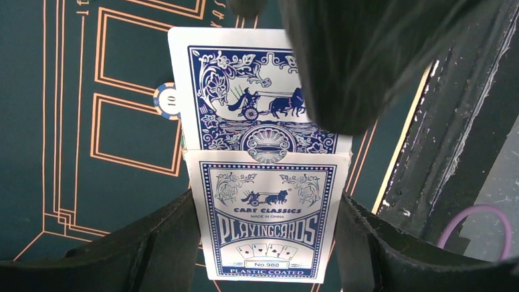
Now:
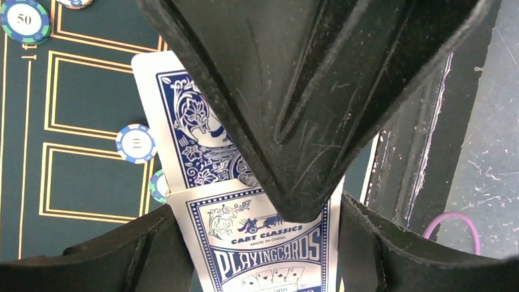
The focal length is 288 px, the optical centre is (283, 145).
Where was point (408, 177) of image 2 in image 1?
[440, 161]
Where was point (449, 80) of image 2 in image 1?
[504, 59]
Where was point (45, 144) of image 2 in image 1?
[95, 94]
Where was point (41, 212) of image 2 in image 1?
[92, 154]
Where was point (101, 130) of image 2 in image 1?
[142, 86]
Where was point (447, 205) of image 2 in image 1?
[479, 196]
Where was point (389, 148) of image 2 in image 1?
[423, 129]
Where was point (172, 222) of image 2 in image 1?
on the gripper
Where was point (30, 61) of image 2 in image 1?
[83, 16]
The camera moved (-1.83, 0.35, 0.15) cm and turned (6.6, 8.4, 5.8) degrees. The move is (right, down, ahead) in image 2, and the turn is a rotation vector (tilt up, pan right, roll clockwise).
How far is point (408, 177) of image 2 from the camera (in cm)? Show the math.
In image 1: (440, 161)
Lens distortion: small
Corrected for the turn = (440, 161) rotated by (-6.6, -8.4, -5.8) degrees = (393, 179)
Parallax in x = 393 - 408 = -15 px
Pixels from centre = 393 - 283 = 110 px
Depth = (focal length * move right - pixels from centre * move ahead) / parallax = (288 * (-1.83) - 110 * 0.15) / (-15) = (-527.04 - 16.5) / (-15) = -543.54 / (-15) = 36.2 cm
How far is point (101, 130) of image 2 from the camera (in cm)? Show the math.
In image 1: (142, 86)
Lens distortion: small
Corrected for the turn = (142, 86) rotated by (-6.6, -8.4, -5.8) degrees = (84, 134)
Parallax in x = 84 - 101 = -17 px
Pixels from centre = 84 - 283 = -199 px
Depth = (focal length * move right - pixels from centre * move ahead) / parallax = (288 * (-1.83) - (-199) * 0.15) / (-17) = (-527.04 - (-29.85)) / (-17) = -497.19 / (-17) = 29.2 cm
